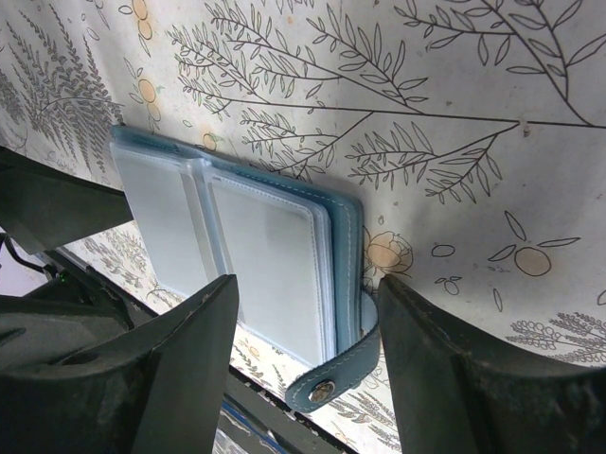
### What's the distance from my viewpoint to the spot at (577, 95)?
8.5 cm.

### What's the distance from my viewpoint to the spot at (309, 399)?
13.1 cm.

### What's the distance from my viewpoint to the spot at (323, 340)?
18.0 cm.

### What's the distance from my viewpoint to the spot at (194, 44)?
15.4 cm.

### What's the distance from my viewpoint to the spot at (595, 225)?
9.5 cm.

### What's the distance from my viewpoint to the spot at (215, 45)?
14.8 cm.

